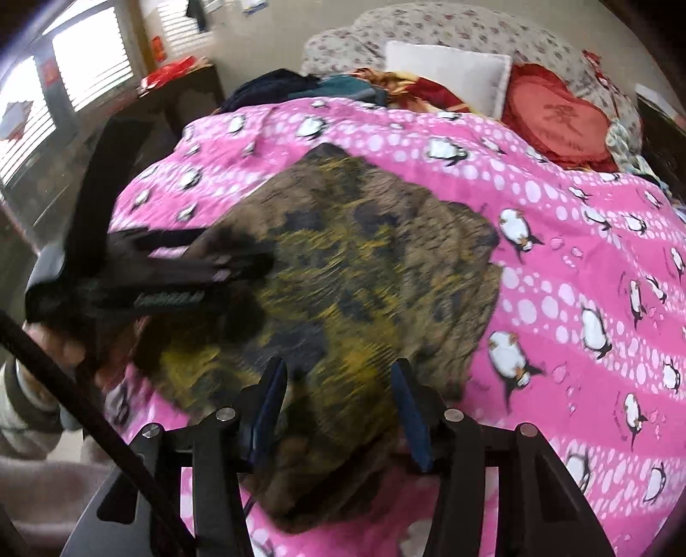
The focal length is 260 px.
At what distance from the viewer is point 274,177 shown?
241 millimetres

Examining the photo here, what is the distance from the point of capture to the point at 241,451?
0.06 metres

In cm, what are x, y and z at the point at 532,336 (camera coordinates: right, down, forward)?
(14.6, 3.1, 15.8)

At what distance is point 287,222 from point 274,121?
26.6cm

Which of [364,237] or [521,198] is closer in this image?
[364,237]

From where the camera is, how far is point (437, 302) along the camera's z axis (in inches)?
5.89

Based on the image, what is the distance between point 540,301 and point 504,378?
0.261 ft

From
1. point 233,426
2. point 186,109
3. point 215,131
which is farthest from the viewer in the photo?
point 186,109

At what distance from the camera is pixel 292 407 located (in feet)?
0.40

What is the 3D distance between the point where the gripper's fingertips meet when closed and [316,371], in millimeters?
14

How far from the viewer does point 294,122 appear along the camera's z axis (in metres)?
0.33

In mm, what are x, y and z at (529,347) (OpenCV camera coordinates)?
(140, 38, 153)

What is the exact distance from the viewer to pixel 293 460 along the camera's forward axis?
104mm

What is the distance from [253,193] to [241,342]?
140 mm

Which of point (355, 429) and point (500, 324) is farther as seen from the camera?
point (500, 324)

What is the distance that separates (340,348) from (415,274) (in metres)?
0.07

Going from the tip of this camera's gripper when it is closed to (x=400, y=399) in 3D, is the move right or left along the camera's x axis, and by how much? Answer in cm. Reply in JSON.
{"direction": "right", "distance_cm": 2.4}

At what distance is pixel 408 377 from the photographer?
9.9cm

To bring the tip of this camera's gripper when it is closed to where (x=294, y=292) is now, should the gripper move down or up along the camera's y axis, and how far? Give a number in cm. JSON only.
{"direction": "up", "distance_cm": 3.8}

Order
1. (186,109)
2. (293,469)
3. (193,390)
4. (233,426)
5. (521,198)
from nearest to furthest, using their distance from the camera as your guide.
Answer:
1. (233,426)
2. (293,469)
3. (193,390)
4. (521,198)
5. (186,109)

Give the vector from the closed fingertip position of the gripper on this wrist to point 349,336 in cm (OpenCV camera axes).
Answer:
(0.5, -1.4, 1.3)

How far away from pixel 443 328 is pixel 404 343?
27 millimetres

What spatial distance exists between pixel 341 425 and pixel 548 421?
0.458 feet

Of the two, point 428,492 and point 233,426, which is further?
point 428,492

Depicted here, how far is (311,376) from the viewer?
0.13m

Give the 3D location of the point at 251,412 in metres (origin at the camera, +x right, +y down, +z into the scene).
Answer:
(-0.028, 0.038, 0.076)

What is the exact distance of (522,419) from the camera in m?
0.13
